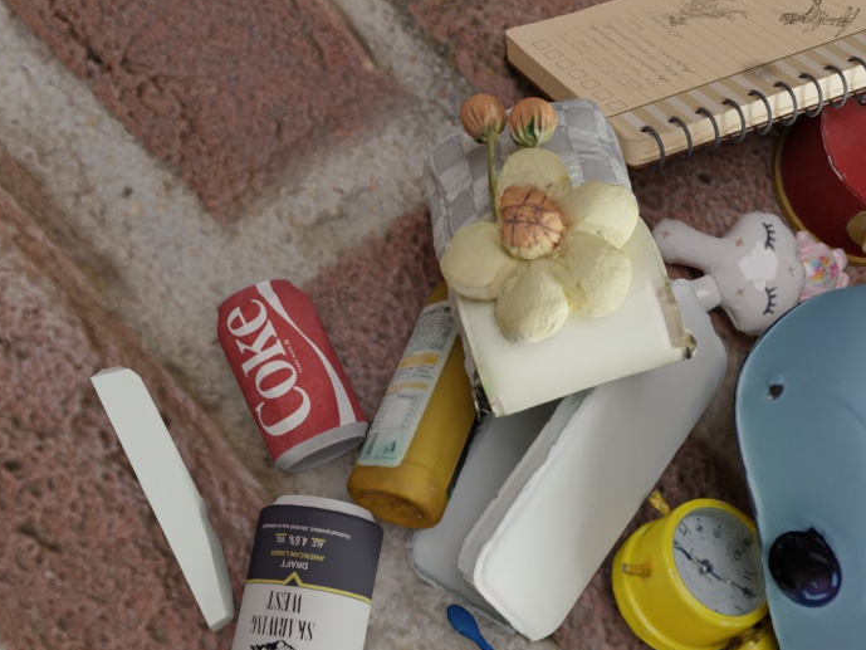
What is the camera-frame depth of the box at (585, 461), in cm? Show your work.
Edge pixels: (687, 282), (471, 607)
Real size parallel to the image plane ~ 22.4 cm
Size in the image = sqrt((687 - 471)**2 + (607 - 282)**2) = 390 px
Focal length ~ 1150 px
Depth = focal length * real size / size in the image = 1150 * 22.4 / 390 = 66.1 cm
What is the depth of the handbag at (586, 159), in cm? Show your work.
Edge pixels: (555, 102), (640, 373)
Real size parallel to the image plane ~ 14.2 cm
Size in the image = sqrt((640 - 555)**2 + (373 - 102)**2) = 284 px
Depth = focal length * real size / size in the image = 1150 * 14.2 / 284 = 57.5 cm
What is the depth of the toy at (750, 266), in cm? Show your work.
Edge pixels: (674, 264), (840, 250)
Real size parallel to the image plane ~ 10.2 cm
Size in the image = sqrt((840 - 674)**2 + (264 - 250)**2) = 167 px
Depth = focal length * real size / size in the image = 1150 * 10.2 / 167 = 70.2 cm
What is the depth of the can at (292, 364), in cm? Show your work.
Edge pixels: (249, 286), (329, 461)
Real size parallel to the image plane ~ 10.3 cm
Size in the image = sqrt((329 - 249)**2 + (461 - 286)**2) = 192 px
Depth = focal length * real size / size in the image = 1150 * 10.3 / 192 = 61.7 cm
